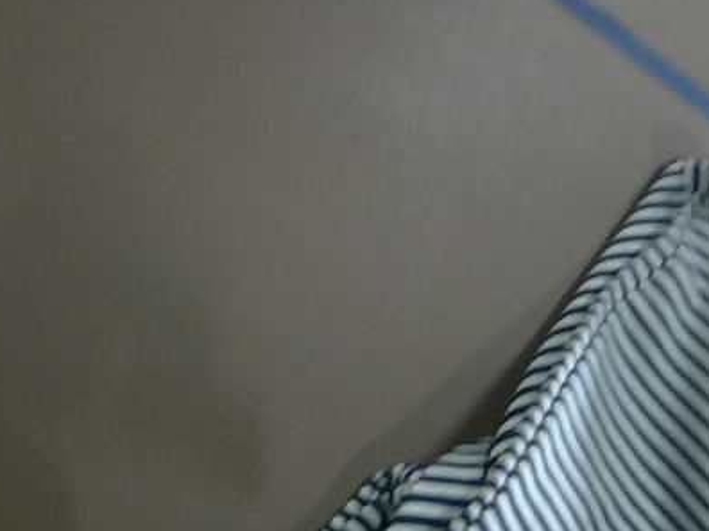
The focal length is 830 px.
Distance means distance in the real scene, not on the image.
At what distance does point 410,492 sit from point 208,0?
15.0 centimetres

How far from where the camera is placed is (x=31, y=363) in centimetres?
20.4

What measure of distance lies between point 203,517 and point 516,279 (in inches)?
4.92

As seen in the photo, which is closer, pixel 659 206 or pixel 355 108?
pixel 355 108

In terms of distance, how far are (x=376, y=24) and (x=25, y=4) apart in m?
0.10

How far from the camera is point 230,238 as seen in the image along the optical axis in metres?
0.23

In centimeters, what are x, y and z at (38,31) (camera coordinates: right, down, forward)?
(-8.1, -6.0, 21.7)

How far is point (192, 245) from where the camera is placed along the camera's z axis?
227 millimetres

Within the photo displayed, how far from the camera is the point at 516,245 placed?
275 millimetres

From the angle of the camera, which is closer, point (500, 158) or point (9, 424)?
point (9, 424)

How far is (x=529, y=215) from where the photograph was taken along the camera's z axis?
279mm

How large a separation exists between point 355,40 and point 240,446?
0.415ft

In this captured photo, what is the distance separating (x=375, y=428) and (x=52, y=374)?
0.301 feet

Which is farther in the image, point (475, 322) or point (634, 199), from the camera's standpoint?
point (634, 199)

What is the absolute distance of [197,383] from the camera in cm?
22.2

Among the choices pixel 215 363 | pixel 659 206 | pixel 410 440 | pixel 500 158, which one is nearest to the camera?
pixel 215 363

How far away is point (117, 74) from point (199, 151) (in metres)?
0.03

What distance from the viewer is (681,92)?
319 mm

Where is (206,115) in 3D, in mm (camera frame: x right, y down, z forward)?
(-41, -42, 234)

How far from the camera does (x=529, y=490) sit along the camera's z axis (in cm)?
23.9

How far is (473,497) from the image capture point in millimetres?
235

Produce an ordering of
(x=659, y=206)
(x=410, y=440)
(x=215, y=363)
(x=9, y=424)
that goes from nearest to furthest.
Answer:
1. (x=9, y=424)
2. (x=215, y=363)
3. (x=410, y=440)
4. (x=659, y=206)

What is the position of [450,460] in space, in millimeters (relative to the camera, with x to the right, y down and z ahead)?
(28, 58, 244)
